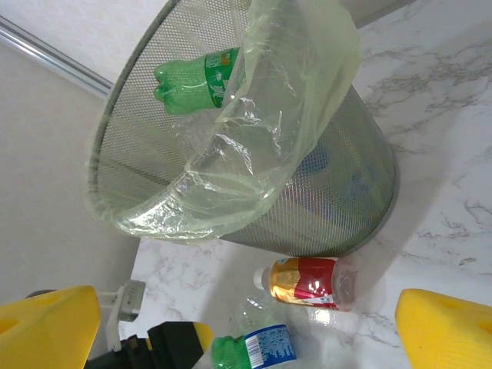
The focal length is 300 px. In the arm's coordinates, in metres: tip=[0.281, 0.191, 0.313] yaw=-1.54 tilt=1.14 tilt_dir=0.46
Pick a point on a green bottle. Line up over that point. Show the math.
Green bottle: at (194, 84)
Spot straight below the gripper: (461, 347)
Error right in the picture ≈ -0.130 m
Error up in the picture ≈ 0.247 m
Picture right, in the arm's axes = (cos(yaw), sin(yaw)) = (cos(-1.54), sin(-1.54)) = (0.031, -1.000)
Picture up, in the arm's axes = (-sin(yaw), cos(yaw)) = (1.000, 0.031)
Move = error right · picture right + error up · picture up = -0.130 · (0.031, -1.000) + 0.247 · (1.000, 0.031) = (0.243, 0.138) m
Goal = tip + move = (0.281, 0.191) + (0.243, 0.138) = (0.524, 0.329) m
Distance to move = √(0.243² + 0.138²) = 0.279 m
Lined up before moving (within 0.02 m)? 0.279 ≥ 0.02, so no
